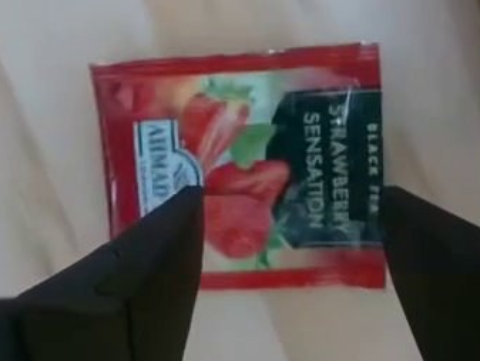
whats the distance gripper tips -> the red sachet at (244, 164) 1.6 centimetres.
